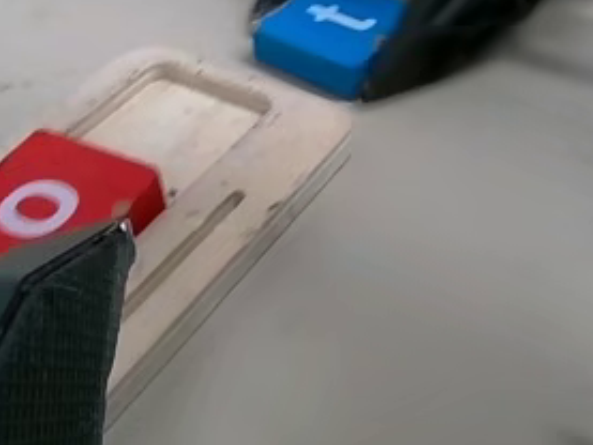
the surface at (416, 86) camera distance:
201 millimetres
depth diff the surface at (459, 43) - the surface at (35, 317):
122 millimetres
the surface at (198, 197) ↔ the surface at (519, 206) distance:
65 millimetres
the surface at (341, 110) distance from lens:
193 millimetres
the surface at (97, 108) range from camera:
194 millimetres
